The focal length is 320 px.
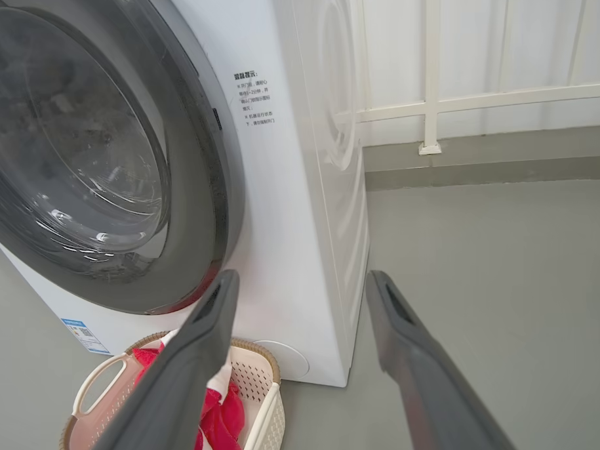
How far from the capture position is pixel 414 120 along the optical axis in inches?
46.35

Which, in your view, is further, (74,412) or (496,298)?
(496,298)

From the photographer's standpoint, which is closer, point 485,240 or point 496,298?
point 496,298

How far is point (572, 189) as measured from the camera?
0.922 m

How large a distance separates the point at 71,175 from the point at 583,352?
89.7 centimetres

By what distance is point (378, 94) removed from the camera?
115.2 centimetres

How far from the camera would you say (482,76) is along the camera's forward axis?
1.062 meters

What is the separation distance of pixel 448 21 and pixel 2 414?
1.576m

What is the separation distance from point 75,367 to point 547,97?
1534mm

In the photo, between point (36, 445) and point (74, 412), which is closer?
point (74, 412)

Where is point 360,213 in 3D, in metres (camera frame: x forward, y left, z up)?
(0.712, -0.133, 0.026)

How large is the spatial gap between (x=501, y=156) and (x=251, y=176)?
101.5 centimetres

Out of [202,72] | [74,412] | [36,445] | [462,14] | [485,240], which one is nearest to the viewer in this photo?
[202,72]

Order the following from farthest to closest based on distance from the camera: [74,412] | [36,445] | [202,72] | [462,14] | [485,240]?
1. [462,14]
2. [485,240]
3. [36,445]
4. [74,412]
5. [202,72]

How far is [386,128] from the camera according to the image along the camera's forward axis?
1.215 metres

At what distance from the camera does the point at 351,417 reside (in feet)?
1.716

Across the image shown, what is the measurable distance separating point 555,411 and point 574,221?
1.804ft

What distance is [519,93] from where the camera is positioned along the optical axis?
40.35 inches

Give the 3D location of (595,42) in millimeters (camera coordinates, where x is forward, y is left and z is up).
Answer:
(949, -894, 551)

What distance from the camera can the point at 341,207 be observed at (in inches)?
20.14

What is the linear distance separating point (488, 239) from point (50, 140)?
95.0 cm

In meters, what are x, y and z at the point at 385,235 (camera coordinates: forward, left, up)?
(0.931, -0.247, -0.031)

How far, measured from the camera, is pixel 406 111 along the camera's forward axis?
1105mm
